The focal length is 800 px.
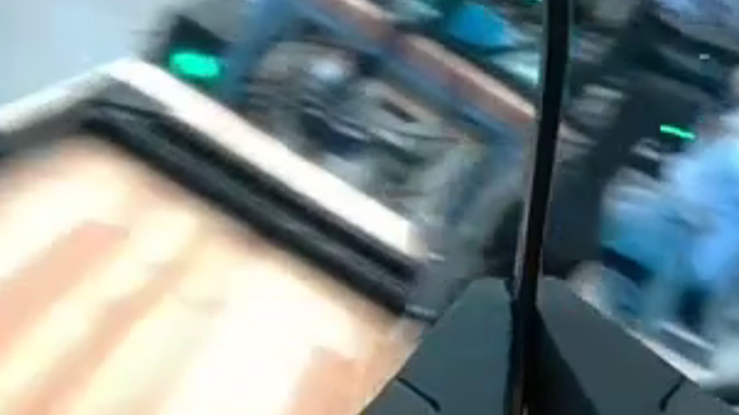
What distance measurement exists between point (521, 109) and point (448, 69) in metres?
0.17

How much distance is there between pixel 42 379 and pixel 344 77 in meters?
2.88

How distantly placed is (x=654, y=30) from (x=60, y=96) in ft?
1.80

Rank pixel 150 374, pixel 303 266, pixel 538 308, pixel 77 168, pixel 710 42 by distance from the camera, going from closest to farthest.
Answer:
pixel 538 308 → pixel 710 42 → pixel 150 374 → pixel 77 168 → pixel 303 266

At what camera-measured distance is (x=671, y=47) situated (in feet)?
0.67

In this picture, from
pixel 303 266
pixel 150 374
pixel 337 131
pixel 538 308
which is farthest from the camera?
pixel 337 131

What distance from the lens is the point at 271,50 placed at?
1.83 m

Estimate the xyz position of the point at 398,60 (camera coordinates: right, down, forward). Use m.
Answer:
(0.064, -0.307, 1.650)

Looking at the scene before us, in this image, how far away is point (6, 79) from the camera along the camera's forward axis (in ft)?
8.01

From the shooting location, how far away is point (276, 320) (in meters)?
0.58

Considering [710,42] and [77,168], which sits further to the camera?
[77,168]

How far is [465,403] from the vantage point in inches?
2.73

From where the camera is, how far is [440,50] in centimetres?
167.7

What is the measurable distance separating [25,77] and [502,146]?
5.240 feet

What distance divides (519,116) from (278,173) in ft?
3.20

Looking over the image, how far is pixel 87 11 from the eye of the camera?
314.2 centimetres

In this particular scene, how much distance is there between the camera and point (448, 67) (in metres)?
1.63

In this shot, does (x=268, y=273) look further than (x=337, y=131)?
No

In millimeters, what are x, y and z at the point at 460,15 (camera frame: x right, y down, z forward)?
(207, -433, 1773)

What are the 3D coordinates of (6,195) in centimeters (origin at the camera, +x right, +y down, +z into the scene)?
(-23.6, -0.9, 54.5)

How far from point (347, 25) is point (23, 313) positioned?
4.160 ft

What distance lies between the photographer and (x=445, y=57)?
1.66m

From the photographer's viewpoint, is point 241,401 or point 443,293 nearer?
point 241,401
